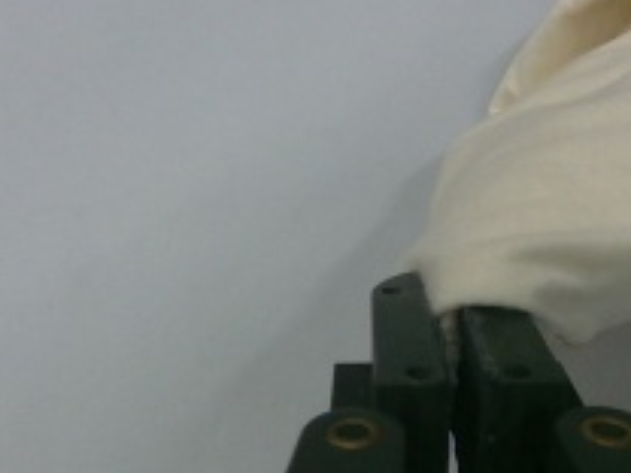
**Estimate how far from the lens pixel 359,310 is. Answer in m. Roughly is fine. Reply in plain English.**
About 0.17 m from the camera.

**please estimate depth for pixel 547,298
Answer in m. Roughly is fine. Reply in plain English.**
0.09 m.

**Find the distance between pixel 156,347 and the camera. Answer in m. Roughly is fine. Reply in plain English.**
Around 0.18 m.

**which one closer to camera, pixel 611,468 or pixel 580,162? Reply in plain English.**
Pretty sure it's pixel 611,468.

